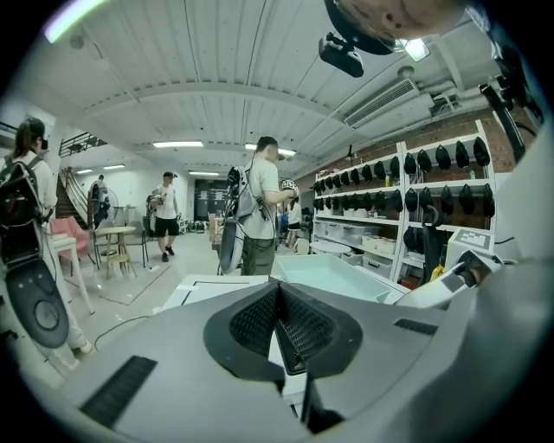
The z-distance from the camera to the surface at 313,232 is 3.3 m.
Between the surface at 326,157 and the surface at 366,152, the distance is 1.7 m.
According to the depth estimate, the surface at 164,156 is 3.6 m from the camera.
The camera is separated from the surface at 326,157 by 4.0 m.
